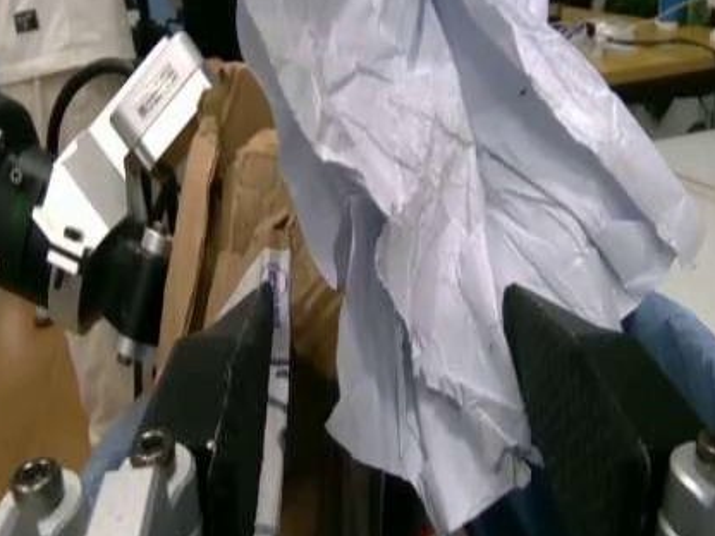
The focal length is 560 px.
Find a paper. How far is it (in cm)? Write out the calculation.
Position in the image: (463, 160)
Edges: (304, 228), (653, 147)
Size in pixels = √((653 - 304)² + (228 - 147)²) = 358 px
True size ≈ 9.4 cm
Depth = focal length · true size / size in pixels = 560 · 9.4 / 358 = 14.7 cm
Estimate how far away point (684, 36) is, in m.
1.58
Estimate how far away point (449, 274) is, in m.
0.14
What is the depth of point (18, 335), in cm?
232.1
